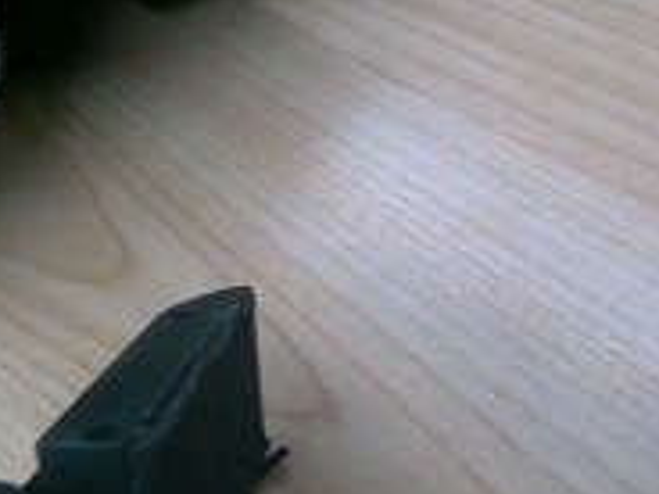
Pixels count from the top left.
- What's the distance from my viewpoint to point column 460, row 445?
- 0.111 m
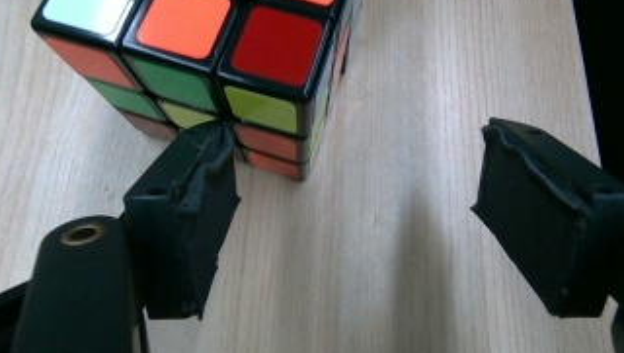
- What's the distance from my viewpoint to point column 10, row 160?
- 0.134 m
